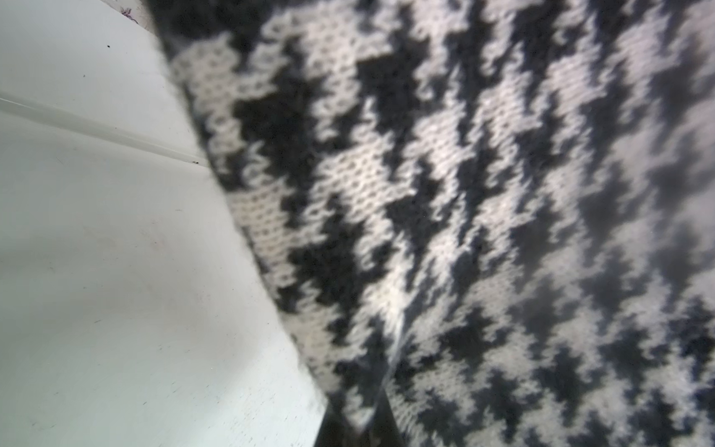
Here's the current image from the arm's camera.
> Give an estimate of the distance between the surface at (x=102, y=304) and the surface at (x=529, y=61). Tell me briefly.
26.9 centimeters or so.
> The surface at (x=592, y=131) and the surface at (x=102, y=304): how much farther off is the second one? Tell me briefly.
The surface at (x=102, y=304) sits 11.5 centimeters further back.
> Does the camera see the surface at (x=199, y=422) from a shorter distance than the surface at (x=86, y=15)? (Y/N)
Y
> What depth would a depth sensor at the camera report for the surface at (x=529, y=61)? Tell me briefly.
It's about 6.9 centimeters away.
